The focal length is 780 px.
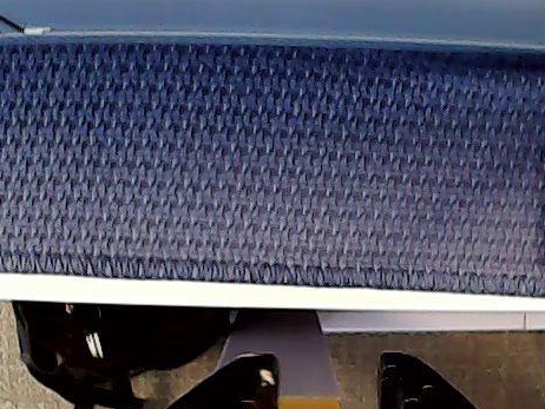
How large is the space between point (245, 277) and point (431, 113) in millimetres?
109

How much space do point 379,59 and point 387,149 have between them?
1.53 inches

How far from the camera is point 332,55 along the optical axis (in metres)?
0.333

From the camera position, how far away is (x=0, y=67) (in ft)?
1.117

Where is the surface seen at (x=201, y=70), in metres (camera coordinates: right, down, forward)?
(-0.031, -0.058, 0.336)

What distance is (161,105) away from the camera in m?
0.338

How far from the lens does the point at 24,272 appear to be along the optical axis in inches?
13.67

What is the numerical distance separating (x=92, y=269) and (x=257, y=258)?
7.4 centimetres

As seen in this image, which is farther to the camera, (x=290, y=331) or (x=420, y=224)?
(x=290, y=331)

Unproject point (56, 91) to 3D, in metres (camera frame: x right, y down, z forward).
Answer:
(-0.095, -0.050, 0.339)

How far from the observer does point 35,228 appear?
346 mm

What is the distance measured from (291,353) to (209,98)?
191mm

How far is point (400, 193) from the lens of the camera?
33.9cm

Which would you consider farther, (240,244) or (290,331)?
(290,331)

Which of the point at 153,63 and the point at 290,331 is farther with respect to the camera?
the point at 290,331

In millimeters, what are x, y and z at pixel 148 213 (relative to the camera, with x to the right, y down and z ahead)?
(-55, 4, 343)

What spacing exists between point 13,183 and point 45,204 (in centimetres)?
1.7

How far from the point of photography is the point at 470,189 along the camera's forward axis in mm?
338

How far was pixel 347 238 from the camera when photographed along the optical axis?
342 millimetres

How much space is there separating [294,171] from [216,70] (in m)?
0.055

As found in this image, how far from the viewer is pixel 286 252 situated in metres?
0.344
